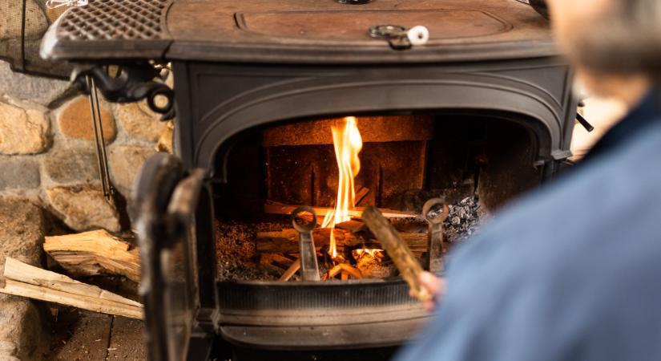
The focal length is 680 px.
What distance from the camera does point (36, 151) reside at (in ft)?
6.17

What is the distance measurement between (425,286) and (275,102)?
45cm

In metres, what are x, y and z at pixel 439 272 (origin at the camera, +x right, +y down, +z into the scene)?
(0.26, 0.22, 1.61)

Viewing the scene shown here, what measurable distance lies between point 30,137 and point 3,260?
34cm

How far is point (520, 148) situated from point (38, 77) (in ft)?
4.17

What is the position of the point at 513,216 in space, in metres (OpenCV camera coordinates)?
(0.14, 0.03, 0.53)

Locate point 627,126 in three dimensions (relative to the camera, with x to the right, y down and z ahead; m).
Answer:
(0.26, -0.05, 0.60)

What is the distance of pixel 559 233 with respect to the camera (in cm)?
50

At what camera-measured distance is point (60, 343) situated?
70.6 inches

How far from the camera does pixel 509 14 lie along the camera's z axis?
1517 mm

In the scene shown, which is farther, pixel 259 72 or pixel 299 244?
pixel 299 244

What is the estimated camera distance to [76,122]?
188 centimetres

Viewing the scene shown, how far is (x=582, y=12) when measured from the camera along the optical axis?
57 centimetres

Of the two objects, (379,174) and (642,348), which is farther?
(379,174)

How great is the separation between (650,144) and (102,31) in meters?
1.05

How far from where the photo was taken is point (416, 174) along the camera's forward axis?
1.88 meters

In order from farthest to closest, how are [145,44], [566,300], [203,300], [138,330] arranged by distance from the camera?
[138,330] → [203,300] → [145,44] → [566,300]

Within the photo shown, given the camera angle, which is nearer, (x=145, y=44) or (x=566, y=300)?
(x=566, y=300)

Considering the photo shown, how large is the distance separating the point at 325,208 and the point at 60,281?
72cm

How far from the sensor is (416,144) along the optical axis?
6.02 ft

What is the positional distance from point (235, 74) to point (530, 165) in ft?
2.43

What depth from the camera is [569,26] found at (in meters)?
0.59

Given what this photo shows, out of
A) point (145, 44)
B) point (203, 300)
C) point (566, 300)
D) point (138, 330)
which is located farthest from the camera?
point (138, 330)
